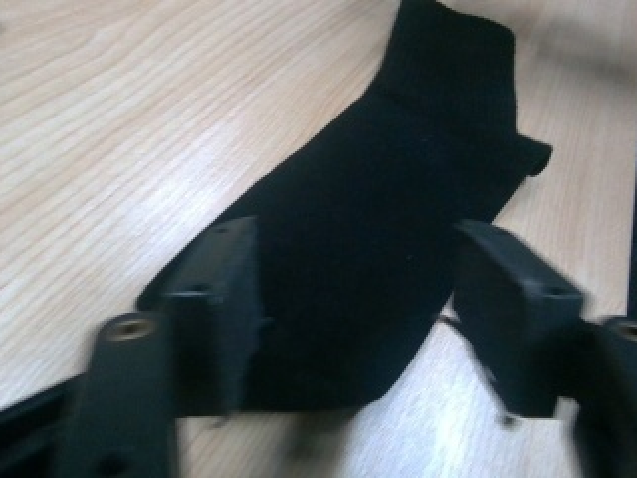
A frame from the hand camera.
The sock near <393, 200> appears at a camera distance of 17.2 cm.
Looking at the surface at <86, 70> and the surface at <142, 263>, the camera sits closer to the surface at <142, 263>.
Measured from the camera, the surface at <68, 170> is 15.2 cm away.
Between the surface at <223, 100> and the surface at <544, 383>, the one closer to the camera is the surface at <544, 383>.
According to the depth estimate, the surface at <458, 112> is 21.3 cm from the camera.
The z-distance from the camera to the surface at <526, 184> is 20.1 cm.
